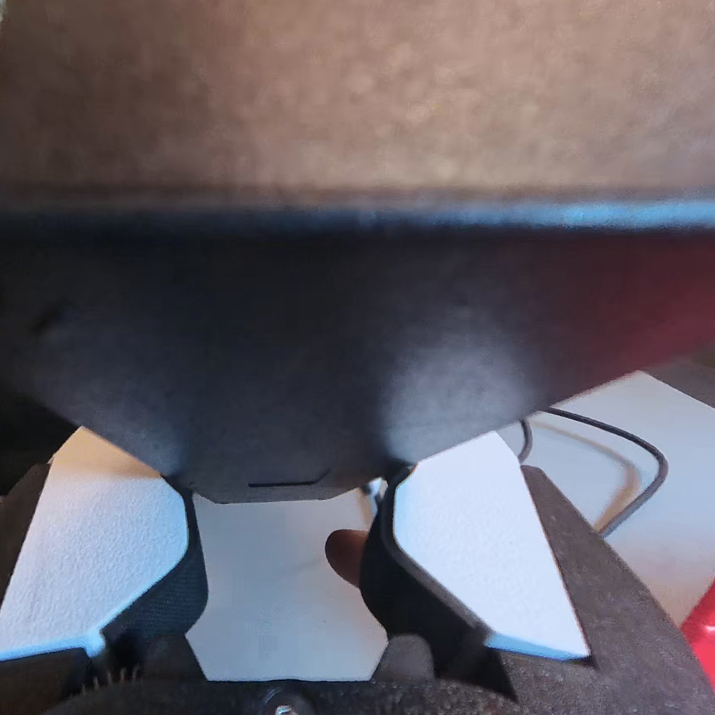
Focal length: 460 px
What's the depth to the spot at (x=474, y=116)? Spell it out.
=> Thirty-seven millimetres.
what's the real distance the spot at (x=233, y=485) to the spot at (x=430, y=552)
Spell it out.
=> Forty-four millimetres.
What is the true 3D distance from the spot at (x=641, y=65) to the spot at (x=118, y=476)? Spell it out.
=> Eighty-nine millimetres.
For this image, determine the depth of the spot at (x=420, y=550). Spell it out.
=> Seventy-three millimetres.
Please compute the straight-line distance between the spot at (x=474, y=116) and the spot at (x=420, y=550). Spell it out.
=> Sixty millimetres.
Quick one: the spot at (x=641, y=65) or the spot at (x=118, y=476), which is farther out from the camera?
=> The spot at (x=118, y=476).
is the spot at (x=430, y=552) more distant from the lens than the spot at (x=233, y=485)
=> No.
